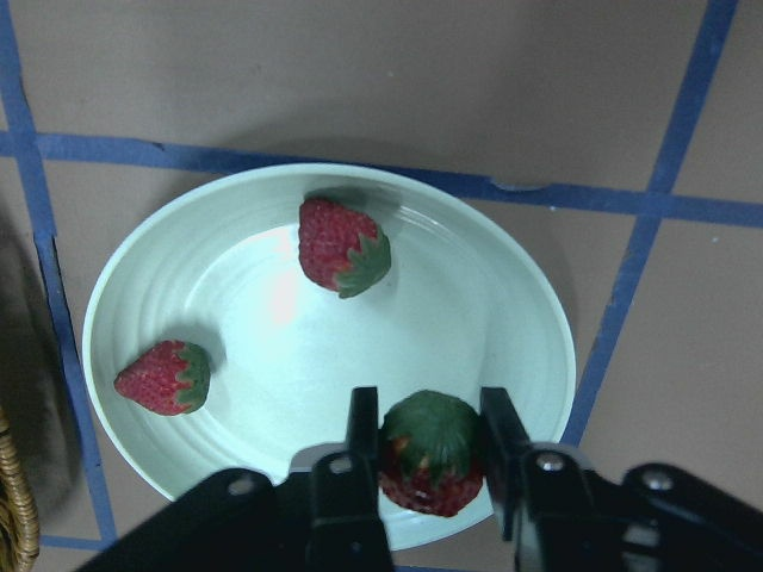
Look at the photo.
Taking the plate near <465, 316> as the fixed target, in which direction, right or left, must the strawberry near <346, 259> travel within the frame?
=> right
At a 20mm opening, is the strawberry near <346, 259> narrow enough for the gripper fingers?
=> no
